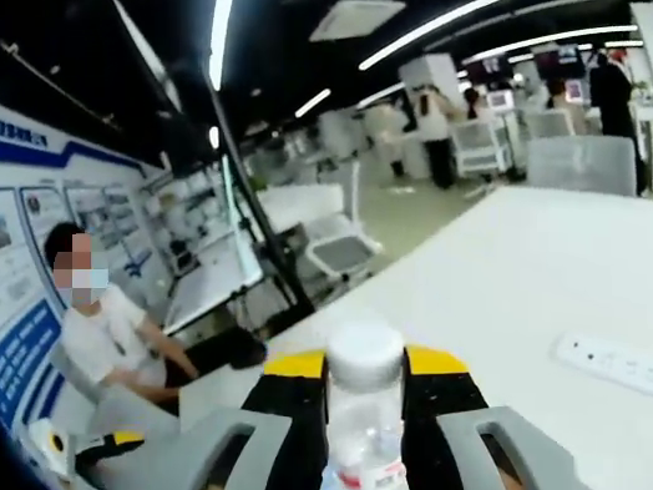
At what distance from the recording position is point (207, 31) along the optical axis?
5.880 feet

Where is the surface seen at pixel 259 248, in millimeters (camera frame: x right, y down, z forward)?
(-175, 11, 679)

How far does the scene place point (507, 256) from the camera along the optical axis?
47.1 centimetres

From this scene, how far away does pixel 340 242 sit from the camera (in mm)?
1496

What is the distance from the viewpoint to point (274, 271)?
1.955 feet

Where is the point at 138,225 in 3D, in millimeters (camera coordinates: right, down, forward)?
(-2870, -244, 3257)

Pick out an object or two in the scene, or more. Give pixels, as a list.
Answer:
- white power strip (631,369)

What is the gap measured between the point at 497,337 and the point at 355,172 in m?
1.19

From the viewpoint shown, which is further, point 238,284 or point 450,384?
point 238,284

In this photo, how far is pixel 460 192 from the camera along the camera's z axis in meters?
2.85

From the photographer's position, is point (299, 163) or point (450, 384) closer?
point (450, 384)

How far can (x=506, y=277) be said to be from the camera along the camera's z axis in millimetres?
421

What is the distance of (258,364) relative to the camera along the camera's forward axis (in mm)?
493

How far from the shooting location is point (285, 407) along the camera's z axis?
67 millimetres

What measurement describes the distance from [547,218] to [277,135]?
4.21 m

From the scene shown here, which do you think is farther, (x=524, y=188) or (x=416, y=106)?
(x=416, y=106)

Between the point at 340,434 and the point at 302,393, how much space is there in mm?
309

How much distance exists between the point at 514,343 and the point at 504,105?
3.20m
